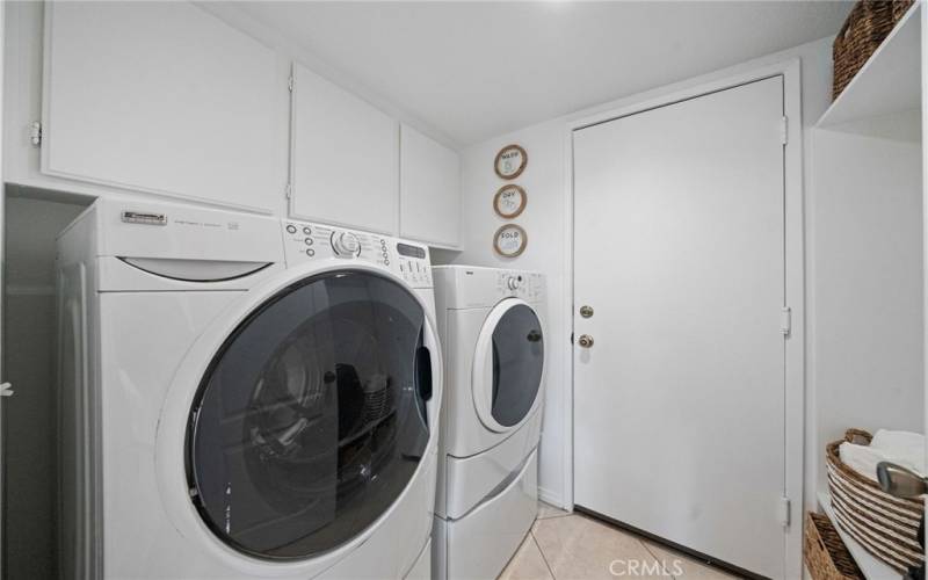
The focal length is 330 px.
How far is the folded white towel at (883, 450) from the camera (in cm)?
92.9
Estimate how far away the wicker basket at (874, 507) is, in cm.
82.1
